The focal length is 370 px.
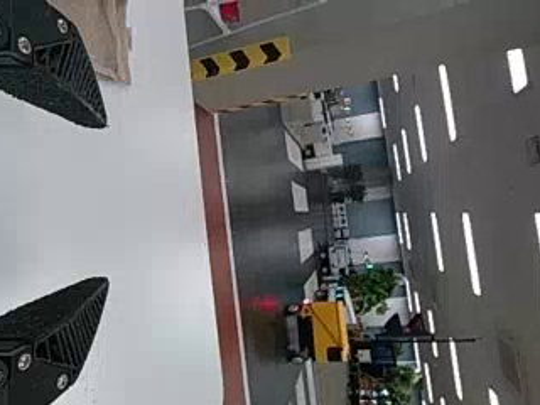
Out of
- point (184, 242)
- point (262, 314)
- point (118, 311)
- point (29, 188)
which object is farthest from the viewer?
point (262, 314)

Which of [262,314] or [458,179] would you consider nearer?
[262,314]

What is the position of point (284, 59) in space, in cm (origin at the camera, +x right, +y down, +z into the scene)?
(8.1, -84.5, 217.3)

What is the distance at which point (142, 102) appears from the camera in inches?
16.94

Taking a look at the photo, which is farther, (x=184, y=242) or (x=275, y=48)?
(x=275, y=48)

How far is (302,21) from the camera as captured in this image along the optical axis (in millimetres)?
2033

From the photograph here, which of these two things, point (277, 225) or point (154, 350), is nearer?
point (154, 350)

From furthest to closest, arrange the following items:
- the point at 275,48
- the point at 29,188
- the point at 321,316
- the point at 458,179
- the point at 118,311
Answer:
the point at 458,179 > the point at 321,316 > the point at 275,48 > the point at 118,311 > the point at 29,188

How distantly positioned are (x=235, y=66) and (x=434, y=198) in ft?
22.492

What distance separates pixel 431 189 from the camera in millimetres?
8220

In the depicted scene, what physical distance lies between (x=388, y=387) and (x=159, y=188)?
13109 mm

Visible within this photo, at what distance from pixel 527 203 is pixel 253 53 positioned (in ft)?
10.755

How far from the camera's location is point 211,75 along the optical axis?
87.57 inches

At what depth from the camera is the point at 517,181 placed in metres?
3.989

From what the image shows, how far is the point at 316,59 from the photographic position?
223.5cm

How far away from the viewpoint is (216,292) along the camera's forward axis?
2.655 metres

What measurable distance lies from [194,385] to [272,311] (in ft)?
12.823

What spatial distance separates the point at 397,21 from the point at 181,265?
1.944 meters

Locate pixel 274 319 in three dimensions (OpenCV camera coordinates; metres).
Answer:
(0.041, 1.352, 4.235)

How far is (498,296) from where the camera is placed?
4931 millimetres

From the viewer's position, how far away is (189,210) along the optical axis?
51.3cm

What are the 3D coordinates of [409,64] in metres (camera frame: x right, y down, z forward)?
(0.928, -0.923, 2.509)

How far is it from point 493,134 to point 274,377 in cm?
373.0
